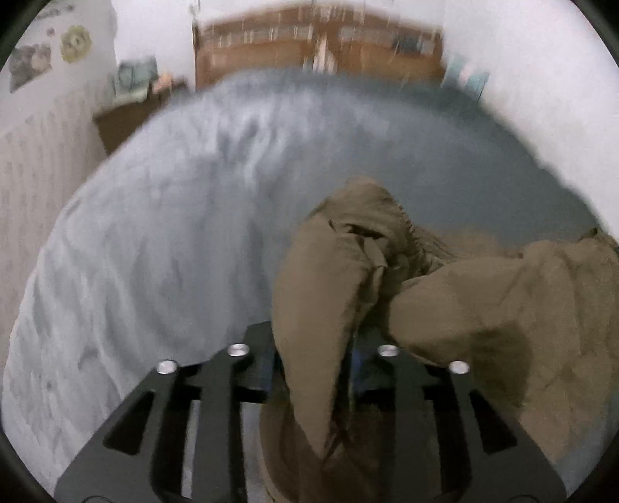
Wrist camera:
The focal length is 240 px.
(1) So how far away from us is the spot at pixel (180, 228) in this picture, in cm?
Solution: 36.7 centimeters
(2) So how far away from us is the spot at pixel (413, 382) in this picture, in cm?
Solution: 6.1 centimeters
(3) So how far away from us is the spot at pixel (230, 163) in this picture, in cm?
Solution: 51.7 centimeters
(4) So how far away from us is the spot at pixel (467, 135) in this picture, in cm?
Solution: 78.5 centimeters
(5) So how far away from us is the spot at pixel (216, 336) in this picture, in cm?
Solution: 26.0 centimeters
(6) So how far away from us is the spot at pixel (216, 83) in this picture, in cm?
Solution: 120.6 centimeters
